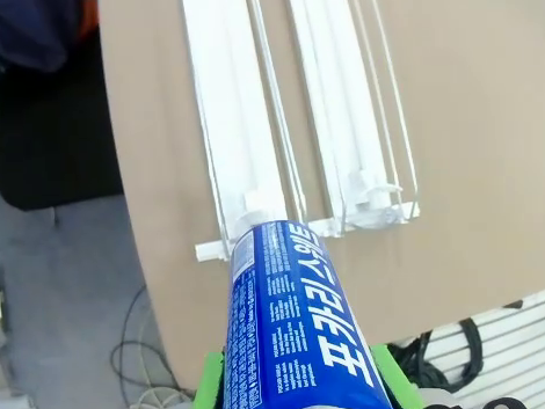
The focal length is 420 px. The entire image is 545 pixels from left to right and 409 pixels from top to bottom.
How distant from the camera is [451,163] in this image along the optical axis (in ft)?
1.516

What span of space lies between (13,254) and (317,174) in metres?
1.306

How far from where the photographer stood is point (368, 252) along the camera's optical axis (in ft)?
1.486

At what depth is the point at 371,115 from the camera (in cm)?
44.9

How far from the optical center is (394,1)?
0.458 metres

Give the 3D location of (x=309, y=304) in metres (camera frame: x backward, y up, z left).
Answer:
(-0.131, -0.032, -0.012)

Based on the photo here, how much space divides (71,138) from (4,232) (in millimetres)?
660

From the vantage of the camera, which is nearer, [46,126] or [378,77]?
[378,77]

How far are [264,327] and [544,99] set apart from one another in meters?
0.542

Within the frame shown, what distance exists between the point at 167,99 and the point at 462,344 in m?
0.569

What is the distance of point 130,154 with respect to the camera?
434mm

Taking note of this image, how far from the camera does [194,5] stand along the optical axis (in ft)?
1.430

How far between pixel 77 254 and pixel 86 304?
0.568 ft

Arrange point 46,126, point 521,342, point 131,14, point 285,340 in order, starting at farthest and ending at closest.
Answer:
1. point 46,126
2. point 521,342
3. point 131,14
4. point 285,340

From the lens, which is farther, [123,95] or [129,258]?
[129,258]

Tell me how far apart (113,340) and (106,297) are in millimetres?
152

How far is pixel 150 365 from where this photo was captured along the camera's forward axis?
4.345ft

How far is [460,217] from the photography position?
0.463m

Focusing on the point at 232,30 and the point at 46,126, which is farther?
the point at 46,126

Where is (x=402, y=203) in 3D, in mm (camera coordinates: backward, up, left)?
(-457, 3, -147)

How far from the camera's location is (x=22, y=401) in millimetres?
1271

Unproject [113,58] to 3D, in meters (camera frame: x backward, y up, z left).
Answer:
(-0.432, 0.167, 0.179)

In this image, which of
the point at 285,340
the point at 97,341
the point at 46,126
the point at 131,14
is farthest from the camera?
the point at 97,341
